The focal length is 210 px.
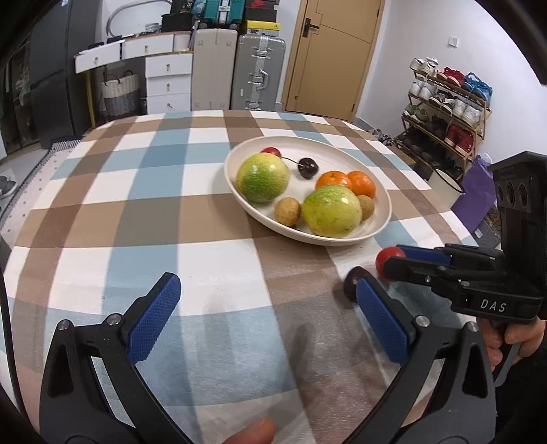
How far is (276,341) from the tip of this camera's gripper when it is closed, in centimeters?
5.8

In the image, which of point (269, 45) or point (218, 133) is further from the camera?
point (269, 45)

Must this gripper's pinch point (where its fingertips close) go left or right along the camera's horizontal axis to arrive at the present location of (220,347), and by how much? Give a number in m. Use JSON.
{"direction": "left", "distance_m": 0.033}

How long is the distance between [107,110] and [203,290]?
1986mm

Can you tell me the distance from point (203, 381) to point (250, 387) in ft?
0.102

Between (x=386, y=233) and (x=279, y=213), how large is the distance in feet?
0.482

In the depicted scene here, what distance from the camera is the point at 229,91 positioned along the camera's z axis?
1470 millimetres

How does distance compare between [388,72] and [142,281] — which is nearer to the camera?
[142,281]

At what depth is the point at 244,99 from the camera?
4.974ft

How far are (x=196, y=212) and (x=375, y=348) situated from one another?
21.6 centimetres

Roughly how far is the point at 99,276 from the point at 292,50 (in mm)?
2534

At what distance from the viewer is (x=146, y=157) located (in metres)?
0.274

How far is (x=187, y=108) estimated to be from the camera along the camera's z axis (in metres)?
1.468

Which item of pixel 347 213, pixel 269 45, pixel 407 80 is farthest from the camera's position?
pixel 407 80

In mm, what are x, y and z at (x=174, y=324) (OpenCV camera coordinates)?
(-68, 81, 127)

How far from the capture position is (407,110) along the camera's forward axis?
4.453 feet

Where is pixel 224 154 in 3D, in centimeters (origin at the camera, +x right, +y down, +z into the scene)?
(-6.7, -9.1, 30.6)

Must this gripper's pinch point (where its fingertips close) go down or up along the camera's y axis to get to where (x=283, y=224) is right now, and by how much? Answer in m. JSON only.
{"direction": "up", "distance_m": 0.025}

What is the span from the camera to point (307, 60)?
190.4 centimetres

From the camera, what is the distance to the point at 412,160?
1.366 metres

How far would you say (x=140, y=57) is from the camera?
1.151 m

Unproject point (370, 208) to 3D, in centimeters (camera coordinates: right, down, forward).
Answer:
(11.6, -0.6, 21.8)

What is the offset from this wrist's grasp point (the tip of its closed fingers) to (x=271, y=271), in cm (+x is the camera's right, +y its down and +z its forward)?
(0.3, 1.4, 4.6)

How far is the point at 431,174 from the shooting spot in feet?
4.060

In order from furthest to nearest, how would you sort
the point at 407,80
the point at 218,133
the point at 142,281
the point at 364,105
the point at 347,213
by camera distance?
the point at 364,105 → the point at 407,80 → the point at 218,133 → the point at 347,213 → the point at 142,281

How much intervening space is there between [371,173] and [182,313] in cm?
29.5

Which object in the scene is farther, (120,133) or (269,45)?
(269,45)
